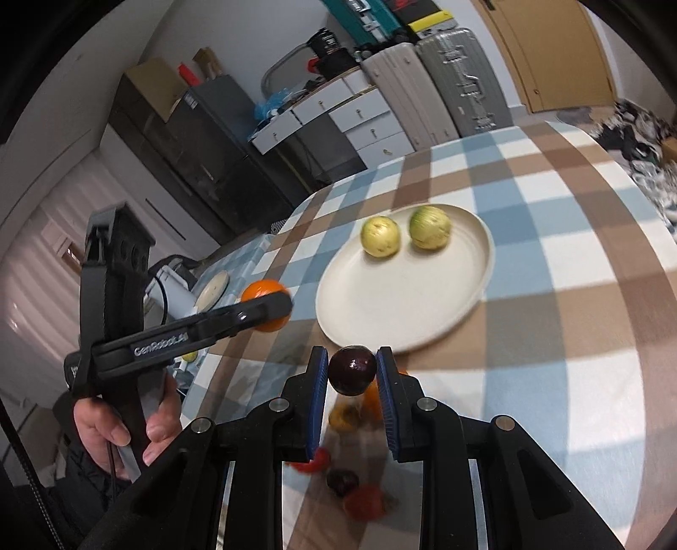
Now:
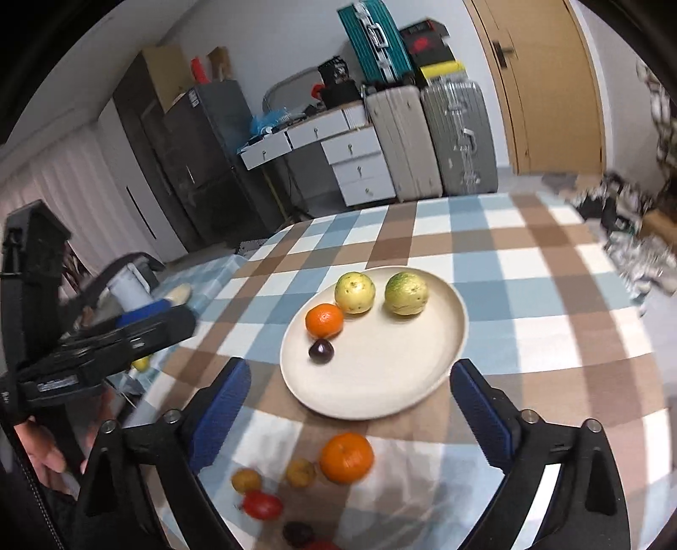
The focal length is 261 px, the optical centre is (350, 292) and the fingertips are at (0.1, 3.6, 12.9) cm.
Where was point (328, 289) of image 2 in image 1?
[355, 239]
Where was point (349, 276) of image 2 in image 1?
[372, 219]
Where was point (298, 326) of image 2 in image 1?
[330, 278]
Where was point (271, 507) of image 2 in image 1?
[318, 458]
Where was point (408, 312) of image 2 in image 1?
[433, 245]
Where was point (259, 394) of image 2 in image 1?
[300, 350]
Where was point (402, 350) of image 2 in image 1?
[431, 280]
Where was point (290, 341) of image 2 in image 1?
[323, 293]
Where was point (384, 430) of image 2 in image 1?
[423, 362]
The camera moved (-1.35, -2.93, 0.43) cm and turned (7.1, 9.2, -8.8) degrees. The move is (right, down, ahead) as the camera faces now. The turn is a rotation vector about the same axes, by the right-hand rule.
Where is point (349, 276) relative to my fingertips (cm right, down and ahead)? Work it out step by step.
Same point in image 1: (372, 219)
Lens distortion: too large to triangulate
Depth by eye ≈ 31.4 cm
Right of the camera = (x − centre x) × depth / focal length = (349 − 350) × 31.4 / 261 = -0.1 cm
Down from the camera = (y − centre y) × depth / focal length = (276 − 292) × 31.4 / 261 = -1.9 cm
Offset = (right, down, depth) − fingertips = (-0.1, -1.9, 31.4) − (0.1, 3.6, 12.9) = (-0.2, -5.5, 18.5) cm
Between the fingers? no
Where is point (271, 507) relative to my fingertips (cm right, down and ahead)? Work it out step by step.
Same point in image 1: (318, 458)
Lens distortion: too large to triangulate
Depth by eye ≈ 15.5 cm
Right of the camera ≈ -6.7 cm
Down from the camera ≈ 18.1 cm
Offset = (right, down, depth) − fingertips = (-6.7, 18.1, 15.5) − (0.1, 3.6, 12.9) = (-6.8, 14.5, 2.6) cm
Between the fingers? no
